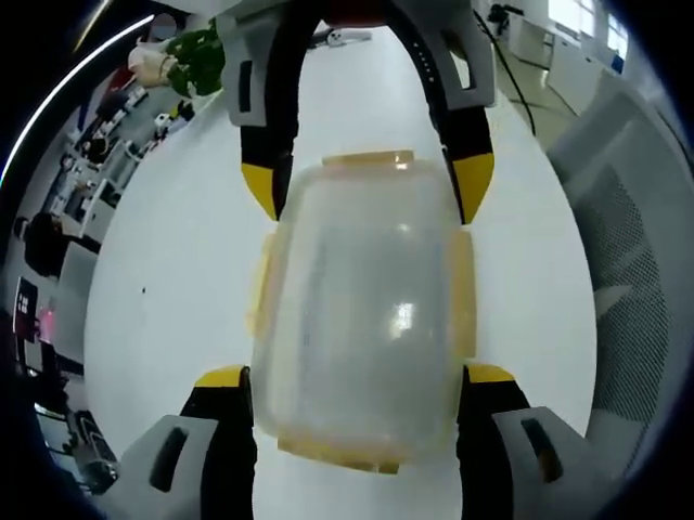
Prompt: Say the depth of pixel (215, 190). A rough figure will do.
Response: Approximately 292 millimeters

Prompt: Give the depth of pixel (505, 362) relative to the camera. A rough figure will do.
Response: Approximately 137 millimeters

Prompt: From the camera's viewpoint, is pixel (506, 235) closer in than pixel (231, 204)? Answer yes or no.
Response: Yes

